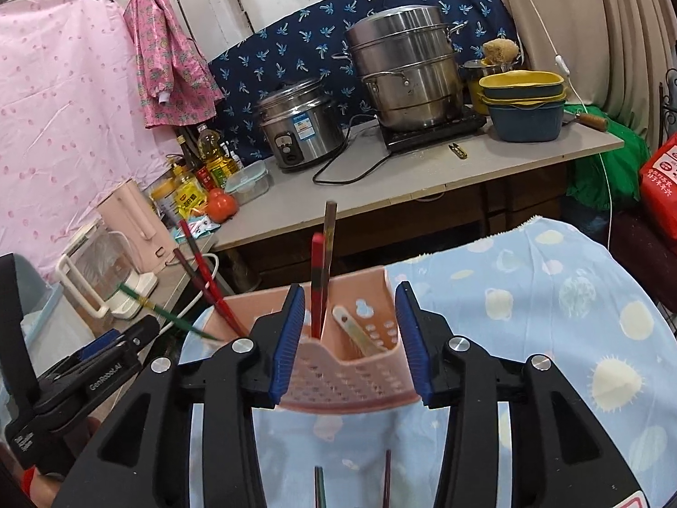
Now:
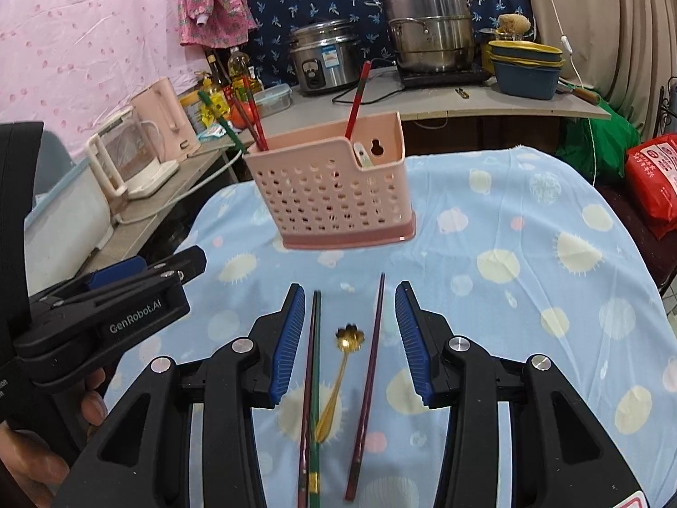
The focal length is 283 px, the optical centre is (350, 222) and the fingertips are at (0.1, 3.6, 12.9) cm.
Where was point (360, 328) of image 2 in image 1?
out of view
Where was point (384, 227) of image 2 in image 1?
[385, 397]
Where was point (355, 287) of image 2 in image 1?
[359, 464]
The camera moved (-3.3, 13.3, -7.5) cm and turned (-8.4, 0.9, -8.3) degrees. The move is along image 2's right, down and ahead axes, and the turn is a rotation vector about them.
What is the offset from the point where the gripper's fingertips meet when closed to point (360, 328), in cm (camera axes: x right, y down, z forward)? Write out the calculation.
Match in image 1: out of view, so can't triangulate
Depth by eye ≈ 27.0 cm
Right of the camera ≈ 1.0 cm
Down from the camera ≈ 10.7 cm
Offset = (right, down, depth) − fingertips = (1.0, 10.7, 27.0) − (0.1, 3.6, 12.9) = (0.9, 7.1, 14.1) cm
Between the fingers? no
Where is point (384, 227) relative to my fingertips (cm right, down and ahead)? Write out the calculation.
Match in image 1: (385, 397)
Lens distortion: too large to triangulate
Depth by eye ≈ 34.1 cm
Right of the camera = (x − centre x) × depth / focal length = (384 − 350) × 34.1 / 283 = 4.1 cm
Down from the camera = (y − centre y) × depth / focal length = (227 − 222) × 34.1 / 283 = 0.6 cm
Offset = (right, down, depth) − fingertips = (4.1, 0.6, 34.1) − (0.1, 3.6, 12.9) = (4.0, -3.0, 21.2) cm
Between the fingers? no
